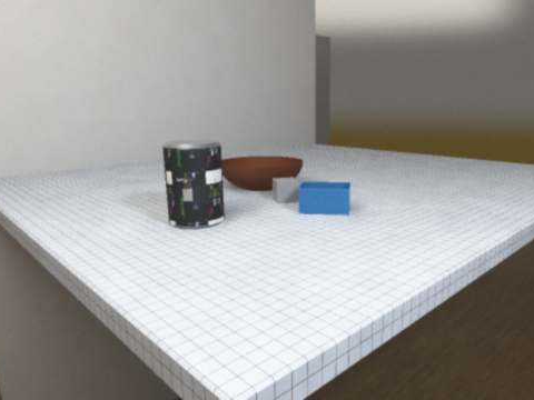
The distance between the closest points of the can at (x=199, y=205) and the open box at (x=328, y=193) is 107 mm.
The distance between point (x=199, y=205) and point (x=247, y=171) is 197 mm.
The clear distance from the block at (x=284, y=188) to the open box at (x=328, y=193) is 22 mm.
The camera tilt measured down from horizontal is 13 deg.
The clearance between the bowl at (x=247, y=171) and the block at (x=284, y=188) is 25 mm.
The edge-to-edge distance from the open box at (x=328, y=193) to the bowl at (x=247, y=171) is 85 mm.
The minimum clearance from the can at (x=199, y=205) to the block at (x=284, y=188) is 109 mm.
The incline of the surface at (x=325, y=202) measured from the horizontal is 90 deg.
